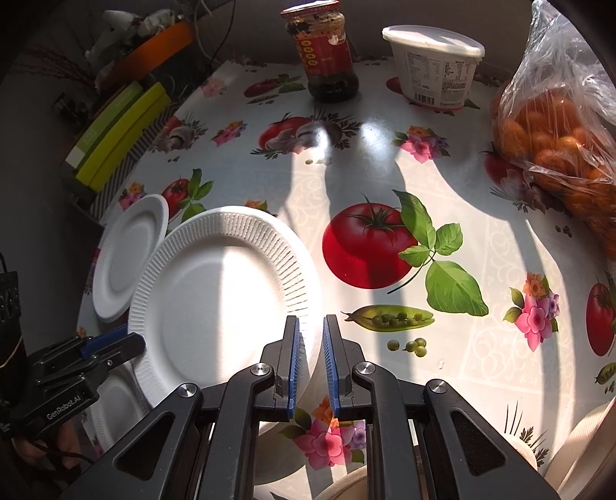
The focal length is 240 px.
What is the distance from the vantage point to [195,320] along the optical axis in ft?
0.525

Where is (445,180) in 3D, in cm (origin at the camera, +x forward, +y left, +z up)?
(16.6, -11.6, 6.8)

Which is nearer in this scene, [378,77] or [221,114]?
[378,77]

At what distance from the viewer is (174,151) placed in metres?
0.309

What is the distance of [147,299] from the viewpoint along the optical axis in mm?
171

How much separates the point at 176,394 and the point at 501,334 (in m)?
0.181

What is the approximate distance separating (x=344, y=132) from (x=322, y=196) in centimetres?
8.7

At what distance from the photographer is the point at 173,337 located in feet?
0.523

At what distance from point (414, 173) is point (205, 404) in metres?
0.209

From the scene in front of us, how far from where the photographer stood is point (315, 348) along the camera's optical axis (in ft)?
0.394

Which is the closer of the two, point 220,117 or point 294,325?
point 294,325

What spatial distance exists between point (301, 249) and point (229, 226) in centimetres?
6.3

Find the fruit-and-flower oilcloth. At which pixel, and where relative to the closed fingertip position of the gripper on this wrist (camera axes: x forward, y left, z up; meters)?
(385, 161), offset (0.059, -0.068, 0.125)

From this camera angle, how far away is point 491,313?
12.0 cm

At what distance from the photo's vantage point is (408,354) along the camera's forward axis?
129 mm

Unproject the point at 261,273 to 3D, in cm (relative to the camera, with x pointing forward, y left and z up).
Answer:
(15.8, 3.1, -0.8)

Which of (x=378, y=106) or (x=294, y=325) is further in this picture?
(x=378, y=106)

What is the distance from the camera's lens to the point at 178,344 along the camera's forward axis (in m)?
0.156
